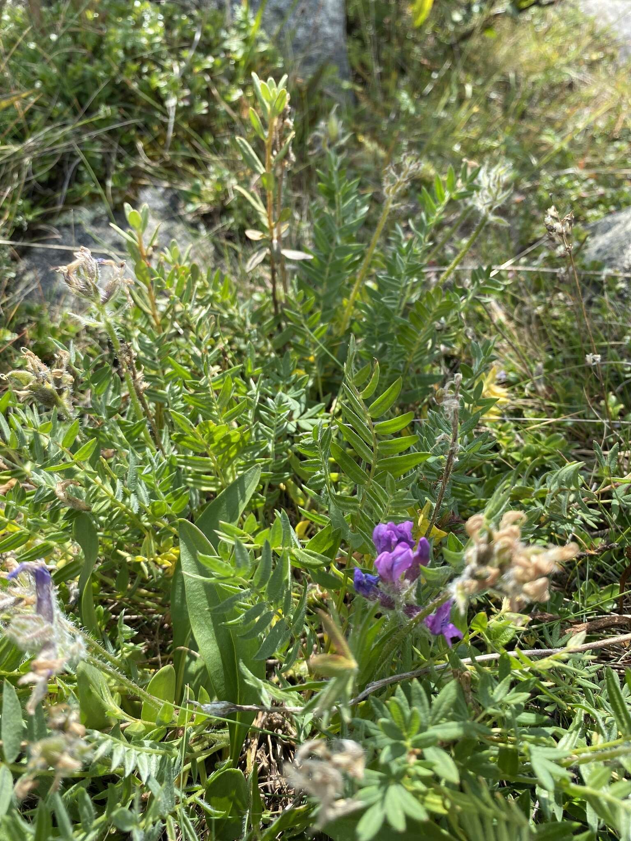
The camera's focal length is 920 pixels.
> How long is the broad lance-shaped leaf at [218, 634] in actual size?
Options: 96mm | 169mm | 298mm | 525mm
96mm
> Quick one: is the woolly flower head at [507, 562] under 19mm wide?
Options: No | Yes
No
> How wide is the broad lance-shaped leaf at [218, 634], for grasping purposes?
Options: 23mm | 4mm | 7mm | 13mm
23mm
